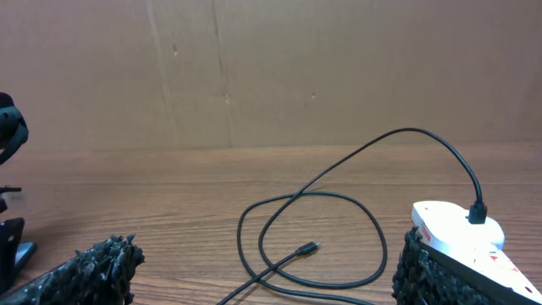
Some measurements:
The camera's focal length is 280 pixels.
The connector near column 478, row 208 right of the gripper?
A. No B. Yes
B. Yes

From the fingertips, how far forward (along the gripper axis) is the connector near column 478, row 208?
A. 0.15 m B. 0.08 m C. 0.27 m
A. 0.15 m

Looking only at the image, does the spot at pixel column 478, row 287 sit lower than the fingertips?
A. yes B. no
A. yes

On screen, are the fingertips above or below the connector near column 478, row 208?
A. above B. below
B. below

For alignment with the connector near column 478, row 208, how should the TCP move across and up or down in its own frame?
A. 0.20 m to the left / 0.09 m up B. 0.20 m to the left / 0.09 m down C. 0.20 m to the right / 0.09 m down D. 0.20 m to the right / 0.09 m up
C. 0.20 m to the right / 0.09 m down

